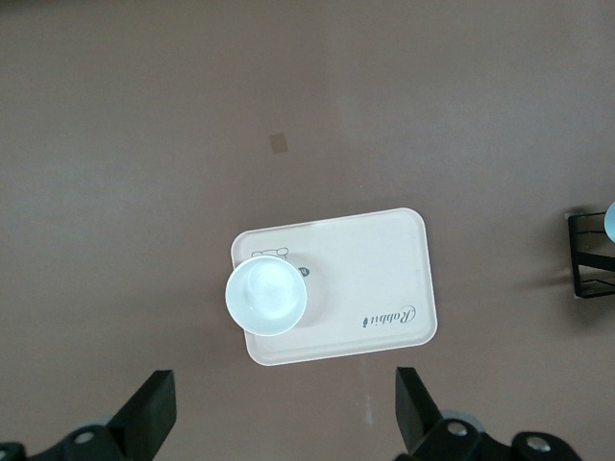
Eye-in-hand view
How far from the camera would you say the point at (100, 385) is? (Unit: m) 0.61 m
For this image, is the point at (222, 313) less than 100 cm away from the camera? yes
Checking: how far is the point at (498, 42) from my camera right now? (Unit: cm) 56 cm
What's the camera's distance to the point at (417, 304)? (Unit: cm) 59 cm
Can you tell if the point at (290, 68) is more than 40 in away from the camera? no
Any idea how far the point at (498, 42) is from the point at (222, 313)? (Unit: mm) 599 mm
